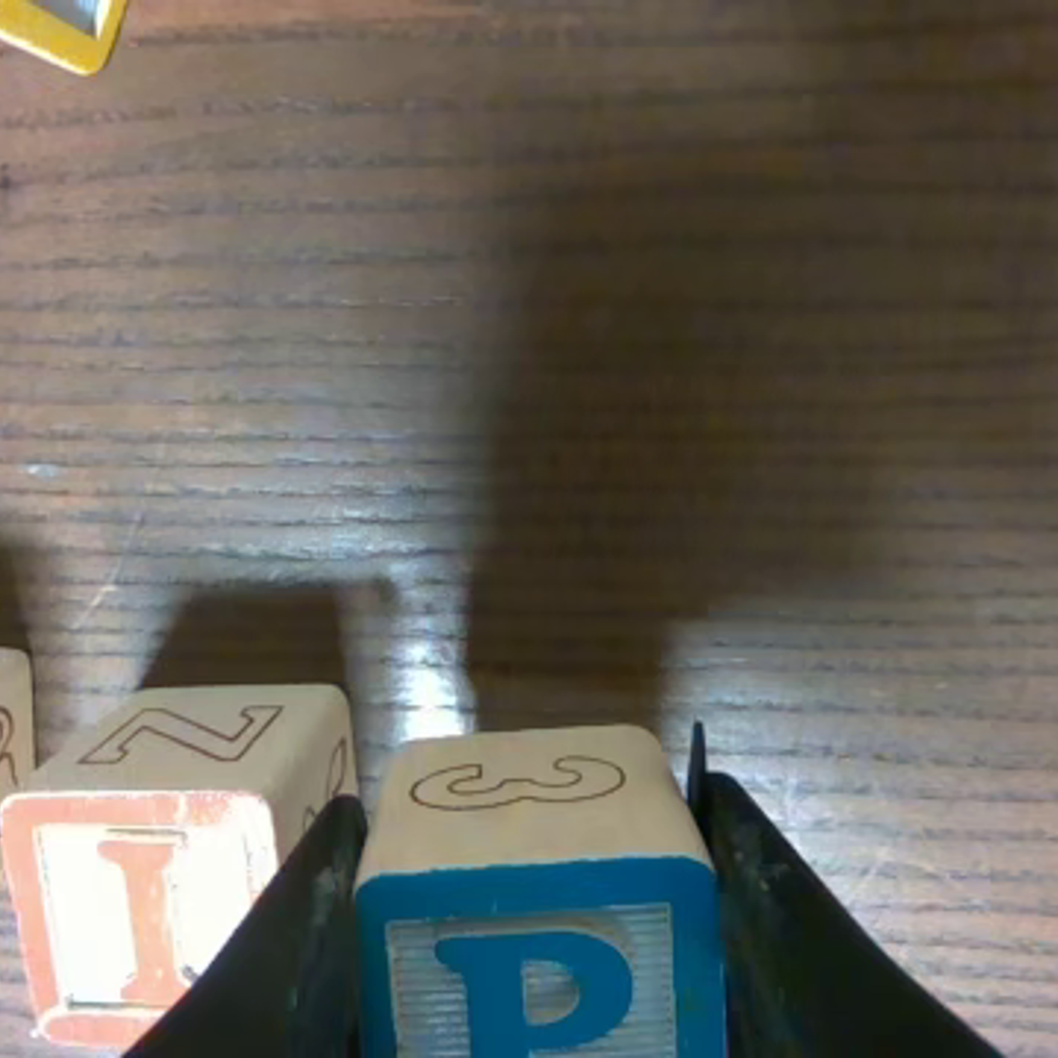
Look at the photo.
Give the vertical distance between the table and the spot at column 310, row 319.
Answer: Its height is 0.0 inches.
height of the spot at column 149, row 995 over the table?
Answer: It's 1.2 inches up.
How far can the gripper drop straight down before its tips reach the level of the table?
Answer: I'd estimate 1.1 inches.
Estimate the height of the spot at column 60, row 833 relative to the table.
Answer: It's 1.2 inches up.
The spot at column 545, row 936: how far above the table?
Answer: Its height is 1.8 inches.
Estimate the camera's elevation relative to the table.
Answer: The camera is at 4.5 inches.
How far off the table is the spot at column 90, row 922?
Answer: It's 1.2 inches up.
